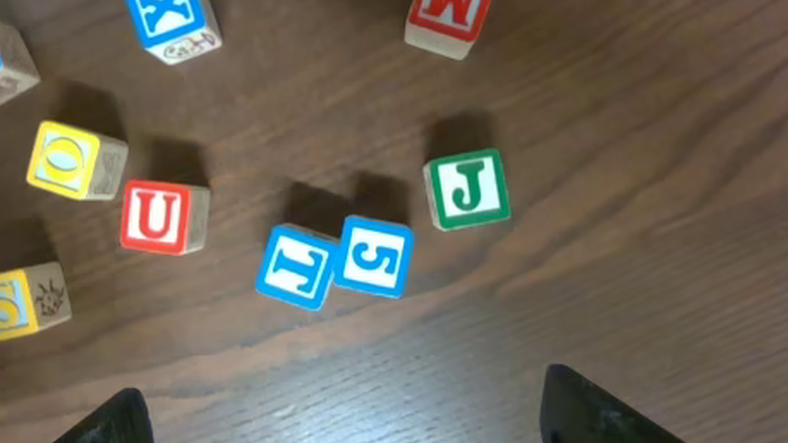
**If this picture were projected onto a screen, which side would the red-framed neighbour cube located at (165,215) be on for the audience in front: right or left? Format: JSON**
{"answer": "left"}

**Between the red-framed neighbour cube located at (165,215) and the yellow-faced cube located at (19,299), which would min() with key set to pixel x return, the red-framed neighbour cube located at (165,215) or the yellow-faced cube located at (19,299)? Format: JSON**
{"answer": "the yellow-faced cube"}

